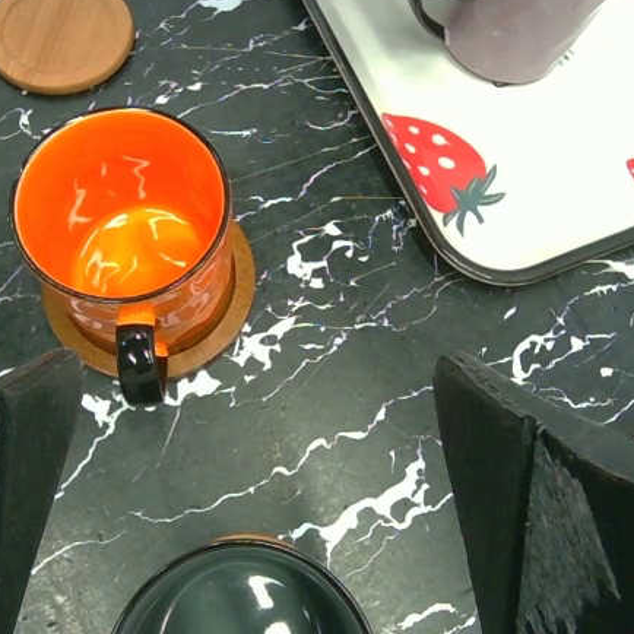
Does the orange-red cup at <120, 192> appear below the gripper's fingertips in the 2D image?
No.
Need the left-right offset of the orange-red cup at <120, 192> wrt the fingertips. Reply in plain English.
Just about 7.2 centimeters to the left.
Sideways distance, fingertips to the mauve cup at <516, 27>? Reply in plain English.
13.9 centimeters to the right, roughly.
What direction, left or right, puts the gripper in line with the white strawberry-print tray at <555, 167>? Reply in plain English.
Confirmed: right.
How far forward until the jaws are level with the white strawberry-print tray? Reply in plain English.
Roughly 21.6 centimeters.
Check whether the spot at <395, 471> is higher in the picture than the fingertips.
No.
